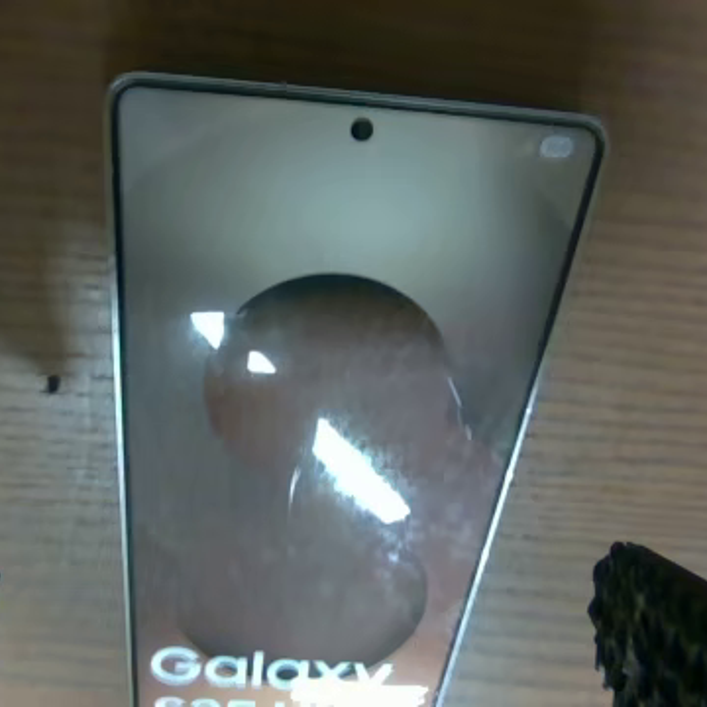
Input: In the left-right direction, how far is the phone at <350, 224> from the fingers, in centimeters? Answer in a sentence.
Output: The lateral offset of the phone at <350, 224> from the gripper fingertips is 1.0 cm to the right.
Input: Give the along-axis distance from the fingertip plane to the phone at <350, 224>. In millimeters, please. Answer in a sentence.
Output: The approach depth from the fingertips to the phone at <350, 224> is about 30 mm.
